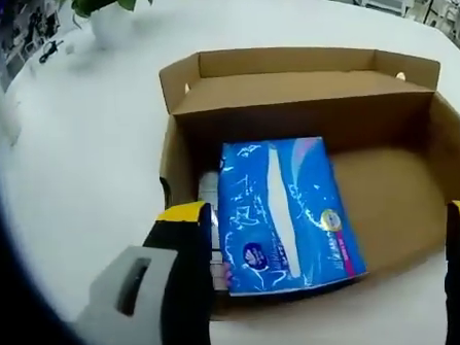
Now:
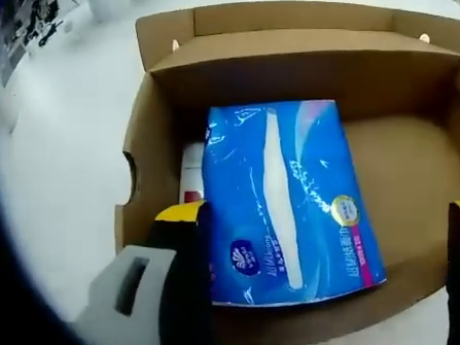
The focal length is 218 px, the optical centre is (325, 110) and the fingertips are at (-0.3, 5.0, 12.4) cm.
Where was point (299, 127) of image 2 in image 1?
[295, 159]
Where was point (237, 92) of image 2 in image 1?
[243, 130]
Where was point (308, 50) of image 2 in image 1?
[300, 100]
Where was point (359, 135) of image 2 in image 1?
[343, 163]
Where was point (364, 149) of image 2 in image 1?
[348, 174]
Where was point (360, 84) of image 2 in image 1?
[343, 123]
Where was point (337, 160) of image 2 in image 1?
[325, 183]
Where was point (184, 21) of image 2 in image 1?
[192, 65]
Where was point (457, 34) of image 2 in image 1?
[428, 72]
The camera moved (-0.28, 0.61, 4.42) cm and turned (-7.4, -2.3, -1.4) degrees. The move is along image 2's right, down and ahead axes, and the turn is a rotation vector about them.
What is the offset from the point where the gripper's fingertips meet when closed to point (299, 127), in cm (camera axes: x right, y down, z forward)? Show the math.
Match in image 1: (295, 159)
Lens distortion: small
Without the rotation = (295, 159) rotated by (7.4, 2.3, 1.4) degrees = (304, 129)
Disparity in x = 304 − 299 = 5 px, too small to triangulate
Depth by eye ≈ 14.5 cm
Right of the camera = (x − centre x) × depth / focal length = (299 − 325) × 14.5 / 218 = -1.7 cm
Down from the camera = (y − centre y) × depth / focal length = (127 − 110) × 14.5 / 218 = 1.1 cm
Offset = (right, down, depth) − fingertips = (-1.7, 1.1, 14.5) − (-0.3, 5.0, 12.4) = (-1.4, -3.9, 2.1) cm
Is that point where the fingertips would close? no
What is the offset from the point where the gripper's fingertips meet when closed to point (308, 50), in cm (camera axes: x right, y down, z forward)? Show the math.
Match in image 1: (300, 100)
Lens distortion: small
Without the rotation = (300, 100) rotated by (7.4, 2.3, 1.4) degrees = (309, 71)
Disparity in y = 71 − 50 = 21 px
Pixels from centre = 71 − 110 = -39 px
Depth = (focal length × move down − pixels from centre × move ahead) / disparity = (218 × 0.61 − (-39) × 4.42) / 21 = (132.98 − (-172.38)) / 21 = 305.36 / 21 = 14.5 cm
Right of the camera = (x − centre x) × depth / focal length = (308 − 325) × 14.5 / 218 = -1.1 cm
Down from the camera = (y − centre y) × depth / focal length = (50 − 110) × 14.5 / 218 = -4.0 cm
Offset = (right, down, depth) − fingertips = (-1.1, -4.0, 14.5) − (-0.3, 5.0, 12.4) = (-0.8, -9.0, 2.1) cm
Is that point where the fingertips would close? no
